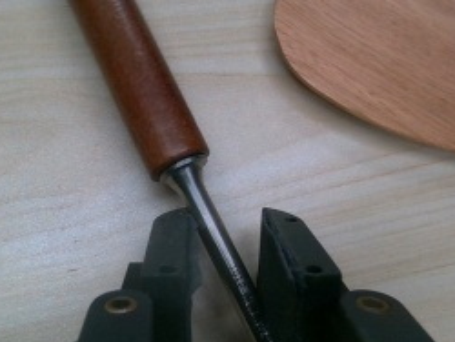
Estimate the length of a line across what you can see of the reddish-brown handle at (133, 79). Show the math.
Real size ≈ 1.7 cm
Edge pixels: (111, 91), (166, 64)
Size in the image = √((166 - 111)² + (91 - 64)²) = 61 px
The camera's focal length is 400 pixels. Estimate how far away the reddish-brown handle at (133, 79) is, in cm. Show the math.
Depth = focal length · real size / size in the image = 400 · 1.7 / 61 = 11.1 cm
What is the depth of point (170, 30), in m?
0.123
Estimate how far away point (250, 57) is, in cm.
12.3
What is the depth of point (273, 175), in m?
0.117
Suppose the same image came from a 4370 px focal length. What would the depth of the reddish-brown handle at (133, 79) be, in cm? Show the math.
Depth = focal length · real size / size in the image = 4370 · 1.7 / 61 = 121.8 cm
